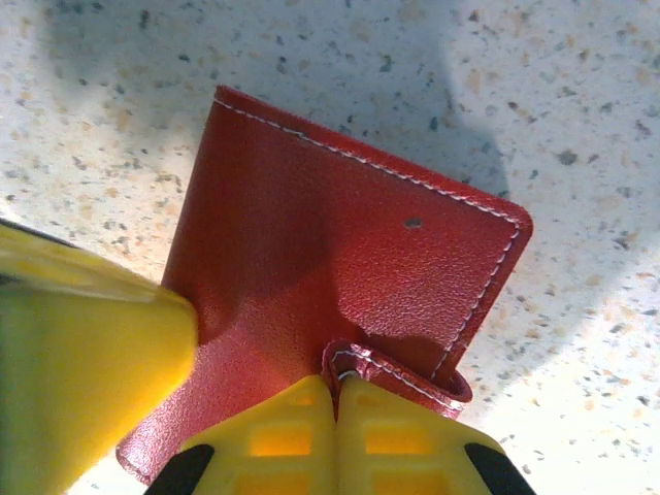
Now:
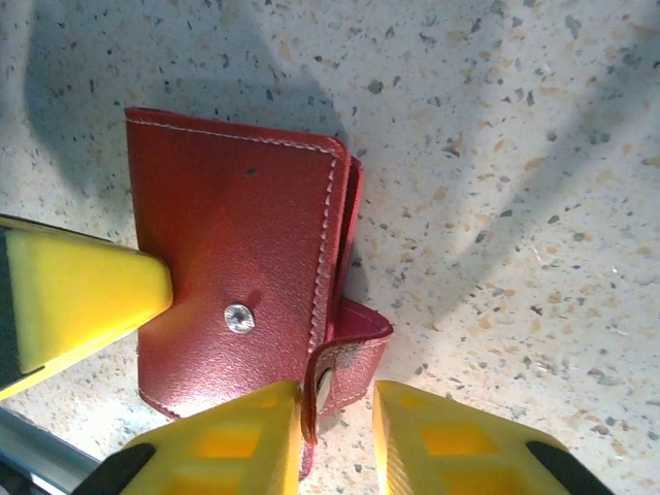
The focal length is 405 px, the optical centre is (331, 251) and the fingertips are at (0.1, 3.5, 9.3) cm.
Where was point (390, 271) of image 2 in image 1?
[509, 343]
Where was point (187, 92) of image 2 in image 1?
[312, 82]
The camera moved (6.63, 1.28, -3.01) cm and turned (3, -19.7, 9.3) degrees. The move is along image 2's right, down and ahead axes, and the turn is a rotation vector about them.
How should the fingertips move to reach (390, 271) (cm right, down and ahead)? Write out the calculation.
Same point in image 1: (509, 343)
Lens distortion: small
With the camera's turn undone = (509, 343) rotated by (-3, 19.7, -9.3) degrees = (739, 342)
Parallax in x = 739 − 390 = 349 px
Pixels from centre = 739 − 331 = 408 px
Depth = (focal length × move right − pixels from centre × move ahead) ÷ parallax = (405 × 6.63 − 408 × (-3.01)) ÷ 349 = (2685.15 − (-1228.08)) ÷ 349 = 3913.23 ÷ 349 = 11.2 cm
Right of the camera = (x − centre x) × depth ÷ focal length = (390 − 331) × 11.2 ÷ 405 = 1.6 cm
Down from the camera = (y − centre y) × depth ÷ focal length = (271 − 251) × 11.2 ÷ 405 = 0.6 cm
From the fingertips = (right, down, depth) − fingertips = (1.6, 0.6, 11.2) − (0.1, 3.5, 9.3) = (1.5, -2.9, 1.9) cm
Between the fingers? no
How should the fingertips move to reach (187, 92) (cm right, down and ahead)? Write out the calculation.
Same point in image 1: (312, 82)
Lens distortion: small
With the camera's turn undone = (312, 82) rotated by (-3, 19.7, -9.3) degrees = (427, 95)
Parallax in x = 427 − 187 = 240 px
Pixels from centre = 427 − 331 = 96 px
Depth = (focal length × move right − pixels from centre × move ahead) ÷ parallax = (405 × 6.63 − 96 × (-3.01)) ÷ 240 = (2685.15 − (-288.96)) ÷ 240 = 2974.11 ÷ 240 = 12.4 cm
Right of the camera = (x − centre x) × depth ÷ focal length = (187 − 331) × 12.4 ÷ 405 = -4.4 cm
Down from the camera = (y − centre y) × depth ÷ focal length = (92 − 251) × 12.4 ÷ 405 = -4.9 cm
From the fingertips = (right, down, depth) − fingertips = (-4.4, -4.9, 12.4) − (0.1, 3.5, 9.3) = (-4.5, -8.4, 3.1) cm
Between the fingers? no
